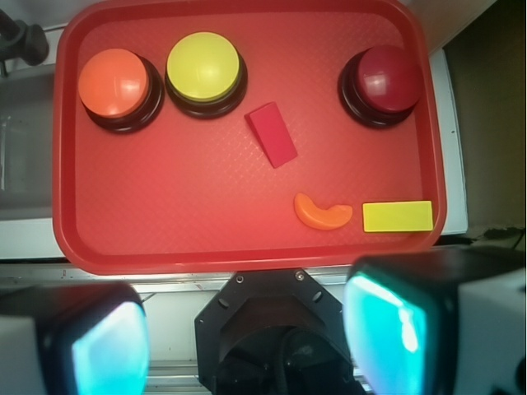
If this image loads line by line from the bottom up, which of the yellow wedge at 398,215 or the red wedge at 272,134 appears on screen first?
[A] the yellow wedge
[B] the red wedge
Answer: [A]
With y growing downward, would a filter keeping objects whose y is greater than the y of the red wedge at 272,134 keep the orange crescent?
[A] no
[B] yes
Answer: [B]
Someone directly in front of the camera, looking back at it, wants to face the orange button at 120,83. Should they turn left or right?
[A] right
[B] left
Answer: [A]
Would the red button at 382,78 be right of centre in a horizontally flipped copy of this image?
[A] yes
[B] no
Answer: [B]
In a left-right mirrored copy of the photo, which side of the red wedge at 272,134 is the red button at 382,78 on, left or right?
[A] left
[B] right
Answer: [A]
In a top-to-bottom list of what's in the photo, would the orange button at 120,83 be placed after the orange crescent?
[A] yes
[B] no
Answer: [B]
